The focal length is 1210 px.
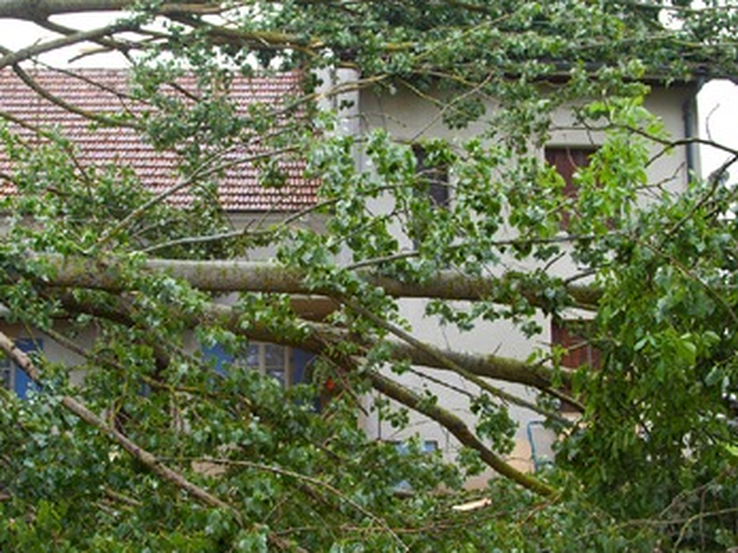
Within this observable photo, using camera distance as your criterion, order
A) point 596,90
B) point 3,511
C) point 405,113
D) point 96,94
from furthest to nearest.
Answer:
point 96,94 → point 405,113 → point 596,90 → point 3,511

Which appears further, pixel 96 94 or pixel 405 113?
pixel 96 94

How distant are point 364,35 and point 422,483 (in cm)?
459

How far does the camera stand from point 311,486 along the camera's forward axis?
28.1ft

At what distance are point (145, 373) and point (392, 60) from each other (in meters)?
4.25

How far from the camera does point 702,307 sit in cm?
681

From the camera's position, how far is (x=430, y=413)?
10.4 m

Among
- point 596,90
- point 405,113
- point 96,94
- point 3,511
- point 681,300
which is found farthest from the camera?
point 96,94

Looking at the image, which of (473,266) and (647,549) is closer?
(647,549)

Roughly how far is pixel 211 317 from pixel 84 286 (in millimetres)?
1046

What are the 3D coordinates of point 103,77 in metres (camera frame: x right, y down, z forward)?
(-4.09, -3.06, 18.47)

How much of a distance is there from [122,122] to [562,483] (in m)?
5.83

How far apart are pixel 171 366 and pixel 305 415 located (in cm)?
107

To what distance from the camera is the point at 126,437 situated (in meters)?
8.58

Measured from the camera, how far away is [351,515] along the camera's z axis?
8.52 metres

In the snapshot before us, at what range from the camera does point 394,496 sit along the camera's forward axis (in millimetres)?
9369

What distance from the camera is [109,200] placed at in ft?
37.9

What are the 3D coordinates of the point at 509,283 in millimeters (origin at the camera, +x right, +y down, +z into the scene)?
(1060, 56, 9300)

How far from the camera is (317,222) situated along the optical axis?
1669 cm

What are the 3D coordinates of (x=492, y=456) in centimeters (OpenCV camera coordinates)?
(103, 151, 1031)

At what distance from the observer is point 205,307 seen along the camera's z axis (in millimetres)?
9347

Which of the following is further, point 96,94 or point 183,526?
point 96,94

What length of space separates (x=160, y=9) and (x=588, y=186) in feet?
17.3
